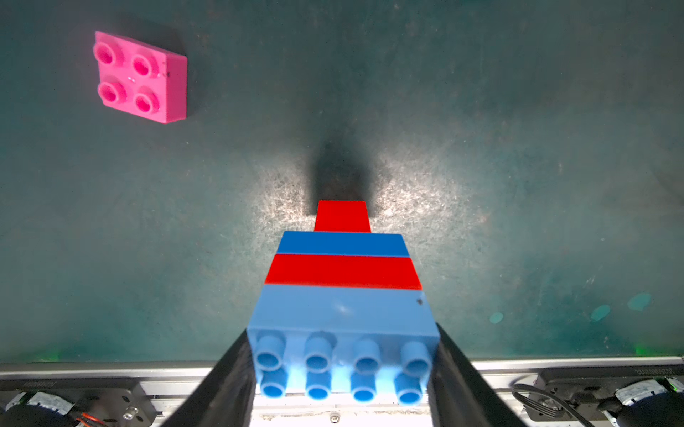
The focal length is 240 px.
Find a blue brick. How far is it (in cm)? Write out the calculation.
Pixel: (298, 242)
Endpoints: (280, 242), (405, 245)
Size in the image = sqrt((405 - 280)^2 + (245 - 242)^2) = 125 px
Physical size ≈ 5.3 cm
Depth = focal length * physical size / size in the image = 240 * 5.3 / 125 = 10.2 cm
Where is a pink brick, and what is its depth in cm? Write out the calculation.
Pixel: (143, 73)
Endpoints: (129, 113), (149, 45)
Size in the image = sqrt((149 - 129)^2 + (113 - 45)^2) = 71 px
Physical size ≈ 3.4 cm
Depth = focal length * physical size / size in the image = 240 * 3.4 / 71 = 11.5 cm
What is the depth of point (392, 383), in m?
0.077
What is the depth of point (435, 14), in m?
0.117
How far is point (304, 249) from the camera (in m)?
0.099
